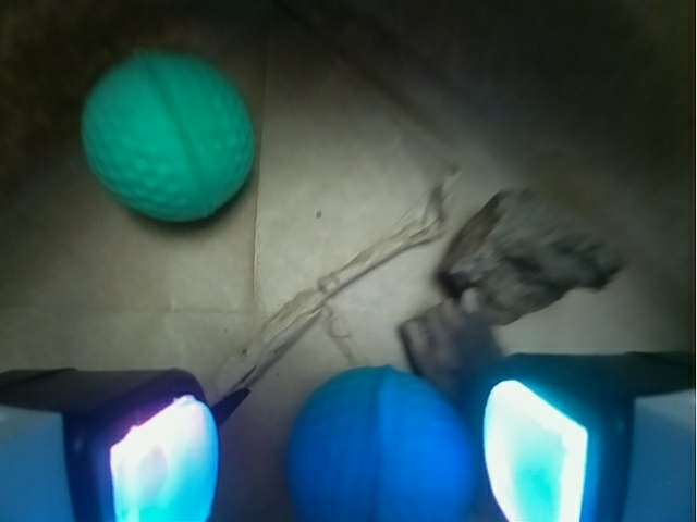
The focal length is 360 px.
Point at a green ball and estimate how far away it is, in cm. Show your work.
Location: (168, 137)
Edge pixels: (105, 75), (233, 195)
Apparent size = sqrt((233 - 105)**2 + (195 - 75)**2) = 175 px
Actual size ~ 3.8 cm
Distance from the camera = focal length * actual size / apparent size = 360 * 3.8 / 175 = 7.8 cm
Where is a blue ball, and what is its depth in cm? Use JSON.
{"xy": [380, 449], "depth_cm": 6.4}
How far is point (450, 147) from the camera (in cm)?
10.9
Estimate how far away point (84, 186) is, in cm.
10.5
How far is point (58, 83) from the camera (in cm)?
9.8
